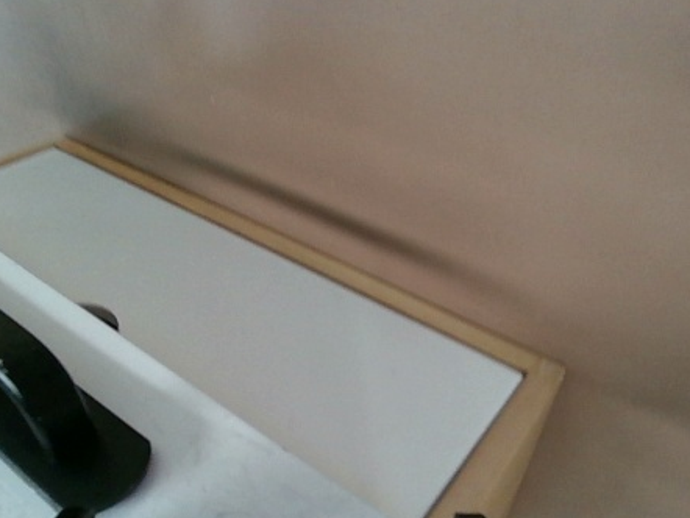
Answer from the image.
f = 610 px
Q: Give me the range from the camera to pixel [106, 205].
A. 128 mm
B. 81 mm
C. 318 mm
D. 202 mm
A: C.
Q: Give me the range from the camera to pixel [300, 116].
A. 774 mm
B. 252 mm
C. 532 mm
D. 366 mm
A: B.
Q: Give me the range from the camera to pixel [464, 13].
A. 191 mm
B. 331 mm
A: A.
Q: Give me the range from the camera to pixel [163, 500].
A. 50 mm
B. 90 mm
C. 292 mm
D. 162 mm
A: D.
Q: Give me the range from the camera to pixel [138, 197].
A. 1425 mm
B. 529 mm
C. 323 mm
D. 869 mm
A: C.
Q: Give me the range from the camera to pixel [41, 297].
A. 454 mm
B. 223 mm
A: B.
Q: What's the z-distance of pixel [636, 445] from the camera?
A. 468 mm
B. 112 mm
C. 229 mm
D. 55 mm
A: C.
